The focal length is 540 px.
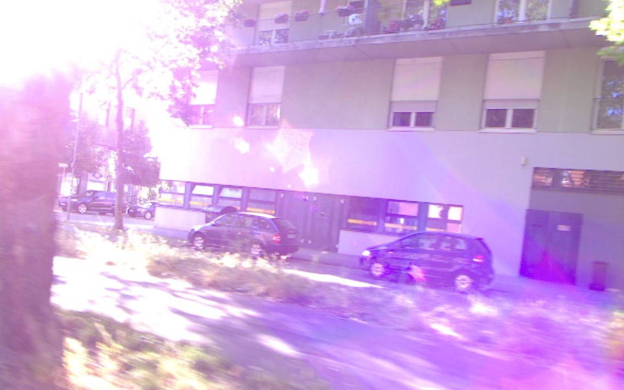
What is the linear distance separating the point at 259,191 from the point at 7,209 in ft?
71.5

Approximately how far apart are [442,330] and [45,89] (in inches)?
196

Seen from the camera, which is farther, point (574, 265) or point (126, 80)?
point (126, 80)

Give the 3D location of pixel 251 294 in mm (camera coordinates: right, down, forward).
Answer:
(-908, 1438, 8151)

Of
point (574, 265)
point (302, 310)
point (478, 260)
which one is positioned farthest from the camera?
point (574, 265)

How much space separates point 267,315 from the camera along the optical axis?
6694 millimetres

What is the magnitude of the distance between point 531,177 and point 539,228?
1.75 m

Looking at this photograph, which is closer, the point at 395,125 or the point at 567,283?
the point at 567,283

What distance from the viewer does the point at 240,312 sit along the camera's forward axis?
6725mm

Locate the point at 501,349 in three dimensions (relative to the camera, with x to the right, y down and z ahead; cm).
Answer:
(217, 169, 602)

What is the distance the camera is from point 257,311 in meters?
6.89

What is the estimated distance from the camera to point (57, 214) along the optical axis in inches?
163

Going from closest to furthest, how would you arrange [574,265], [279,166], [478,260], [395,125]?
[478,260]
[574,265]
[395,125]
[279,166]

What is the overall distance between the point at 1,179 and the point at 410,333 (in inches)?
181

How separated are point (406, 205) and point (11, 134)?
18488 millimetres

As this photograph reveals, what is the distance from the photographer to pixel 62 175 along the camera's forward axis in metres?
4.10

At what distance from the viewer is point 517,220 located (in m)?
18.9

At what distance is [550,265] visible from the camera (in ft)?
59.5

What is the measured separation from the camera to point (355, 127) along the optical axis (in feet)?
75.4

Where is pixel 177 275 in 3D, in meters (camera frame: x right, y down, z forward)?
(-2.27, 1.32, 9.24)

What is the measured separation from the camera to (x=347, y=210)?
22862 mm

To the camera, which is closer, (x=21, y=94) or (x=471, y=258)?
(x=21, y=94)

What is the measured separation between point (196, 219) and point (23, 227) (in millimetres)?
24043
